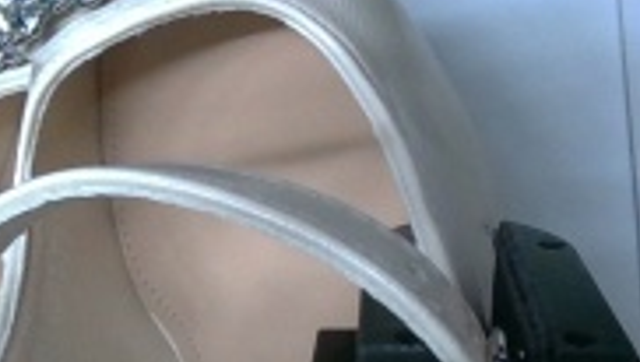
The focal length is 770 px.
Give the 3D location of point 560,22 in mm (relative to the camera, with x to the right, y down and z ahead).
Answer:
(57, -37, 181)

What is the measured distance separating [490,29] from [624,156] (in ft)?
0.160

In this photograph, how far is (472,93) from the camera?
186 mm

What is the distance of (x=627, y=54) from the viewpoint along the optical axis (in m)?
0.169

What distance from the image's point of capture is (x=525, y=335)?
0.272ft

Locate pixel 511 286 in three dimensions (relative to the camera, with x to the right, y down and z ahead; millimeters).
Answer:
(24, 13, 94)

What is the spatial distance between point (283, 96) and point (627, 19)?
8.0 centimetres

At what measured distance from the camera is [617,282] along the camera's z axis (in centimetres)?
15.2

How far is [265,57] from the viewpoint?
17.5 cm

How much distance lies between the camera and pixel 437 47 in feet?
0.641

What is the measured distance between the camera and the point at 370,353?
8.5 cm

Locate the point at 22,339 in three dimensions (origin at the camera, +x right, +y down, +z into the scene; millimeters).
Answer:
(-63, 34, 165)

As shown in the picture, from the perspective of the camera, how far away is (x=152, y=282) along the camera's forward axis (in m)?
0.175

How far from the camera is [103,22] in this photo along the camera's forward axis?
17.8 cm
